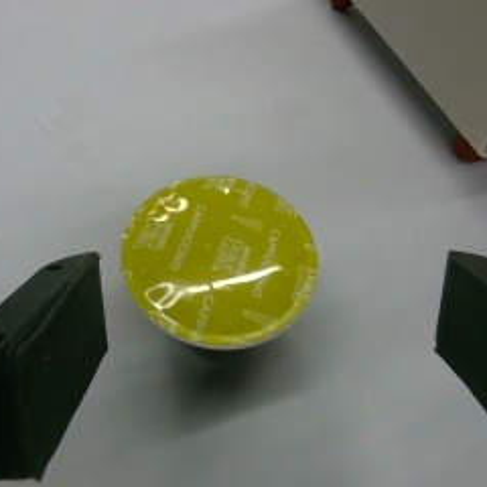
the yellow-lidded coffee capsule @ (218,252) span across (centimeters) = 5
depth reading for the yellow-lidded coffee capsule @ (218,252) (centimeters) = 12
